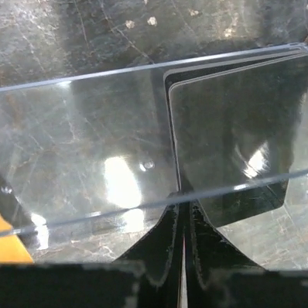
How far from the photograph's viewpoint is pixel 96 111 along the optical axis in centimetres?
12.8

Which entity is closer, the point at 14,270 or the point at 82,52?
the point at 14,270

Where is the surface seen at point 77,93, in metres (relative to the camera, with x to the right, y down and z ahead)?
(-0.027, -0.021, 0.123)

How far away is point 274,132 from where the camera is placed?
131 millimetres

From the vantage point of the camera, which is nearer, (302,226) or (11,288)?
(11,288)

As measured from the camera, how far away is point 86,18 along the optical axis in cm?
10.7

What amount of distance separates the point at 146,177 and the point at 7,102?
59 mm

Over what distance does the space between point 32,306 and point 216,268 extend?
50 millimetres

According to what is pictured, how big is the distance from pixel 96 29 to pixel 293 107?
7.8 centimetres

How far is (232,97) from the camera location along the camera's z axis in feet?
0.413

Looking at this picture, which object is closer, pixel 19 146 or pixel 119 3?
pixel 119 3

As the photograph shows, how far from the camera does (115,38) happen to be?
0.112 m

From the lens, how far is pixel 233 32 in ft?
0.375

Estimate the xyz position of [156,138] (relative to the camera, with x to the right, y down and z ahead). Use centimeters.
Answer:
(0.1, -0.6, 13.5)

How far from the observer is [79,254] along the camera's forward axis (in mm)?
189

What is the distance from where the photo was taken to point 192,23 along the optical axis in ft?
0.364

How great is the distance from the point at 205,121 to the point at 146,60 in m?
0.032

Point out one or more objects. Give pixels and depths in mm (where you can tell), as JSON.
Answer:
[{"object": "glossy black card", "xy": [235, 130], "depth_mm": 131}, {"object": "clear plastic box", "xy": [89, 152]}]
